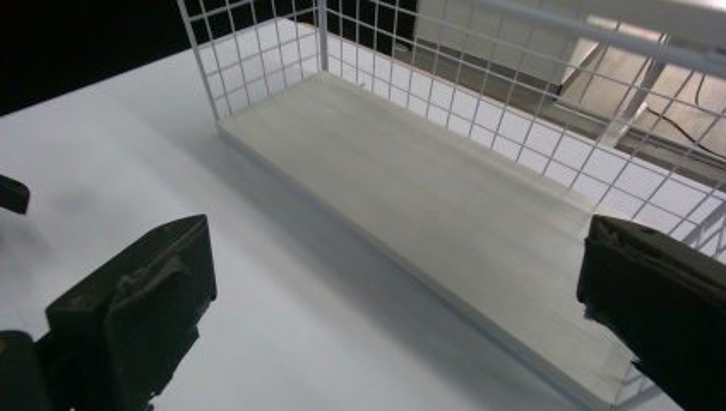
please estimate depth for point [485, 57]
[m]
Around 1.694m.

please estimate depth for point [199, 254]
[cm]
Around 8.1cm.

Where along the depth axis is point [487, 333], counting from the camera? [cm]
Around 24.3cm.

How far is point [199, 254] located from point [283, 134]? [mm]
Around 296mm.

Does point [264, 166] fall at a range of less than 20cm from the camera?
No.

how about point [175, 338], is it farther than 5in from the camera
No.

